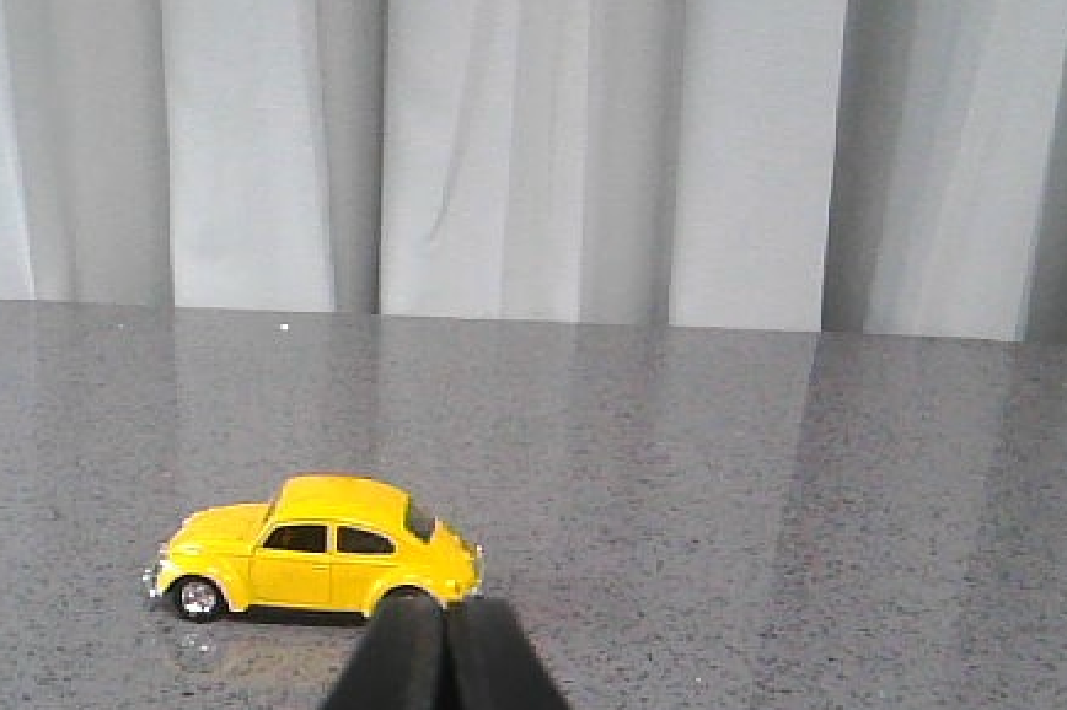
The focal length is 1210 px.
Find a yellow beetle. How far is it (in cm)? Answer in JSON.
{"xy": [338, 544], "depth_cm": 39.0}
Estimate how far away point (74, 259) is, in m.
0.765
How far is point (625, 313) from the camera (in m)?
0.764
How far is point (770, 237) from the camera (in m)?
0.729
